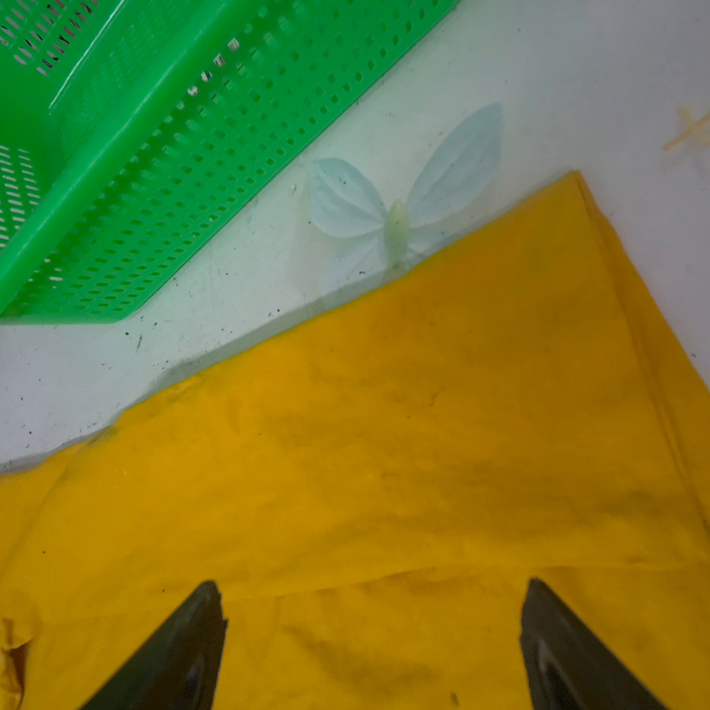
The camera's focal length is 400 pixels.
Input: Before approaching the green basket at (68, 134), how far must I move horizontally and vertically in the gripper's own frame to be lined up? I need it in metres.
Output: 0.231 metres left and 0.105 metres up
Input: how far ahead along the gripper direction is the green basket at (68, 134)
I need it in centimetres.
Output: approximately 29.6 centimetres
